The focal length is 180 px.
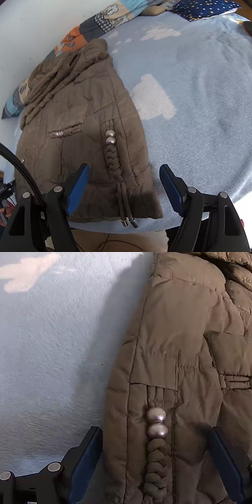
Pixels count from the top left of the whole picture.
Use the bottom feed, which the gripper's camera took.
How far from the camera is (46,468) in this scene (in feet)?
0.238

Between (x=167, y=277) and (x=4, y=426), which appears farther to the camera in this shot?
(x=167, y=277)

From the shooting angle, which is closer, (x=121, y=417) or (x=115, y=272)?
(x=121, y=417)

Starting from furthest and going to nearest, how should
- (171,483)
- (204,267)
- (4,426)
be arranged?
(204,267)
(4,426)
(171,483)

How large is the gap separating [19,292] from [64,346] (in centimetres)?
10.0

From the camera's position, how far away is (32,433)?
121mm

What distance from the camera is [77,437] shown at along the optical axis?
128mm

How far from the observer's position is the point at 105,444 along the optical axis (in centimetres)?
10.4

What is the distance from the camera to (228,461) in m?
0.072

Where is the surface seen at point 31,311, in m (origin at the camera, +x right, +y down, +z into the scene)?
(-0.098, -0.066, 0.162)

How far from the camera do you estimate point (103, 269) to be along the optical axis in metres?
0.211

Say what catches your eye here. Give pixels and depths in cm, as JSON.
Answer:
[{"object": "brown quilted jacket", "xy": [218, 361], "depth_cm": 13.6}, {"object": "light blue bed sheet", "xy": [23, 361], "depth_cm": 14.1}]

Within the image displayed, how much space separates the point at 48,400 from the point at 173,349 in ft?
0.331

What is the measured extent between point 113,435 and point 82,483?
1.34 inches

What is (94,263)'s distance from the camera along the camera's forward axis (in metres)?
0.213

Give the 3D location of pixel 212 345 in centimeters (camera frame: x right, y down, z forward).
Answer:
(7.2, -2.8, 14.2)

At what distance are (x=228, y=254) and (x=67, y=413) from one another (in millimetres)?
288

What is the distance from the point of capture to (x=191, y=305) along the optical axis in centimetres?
15.4
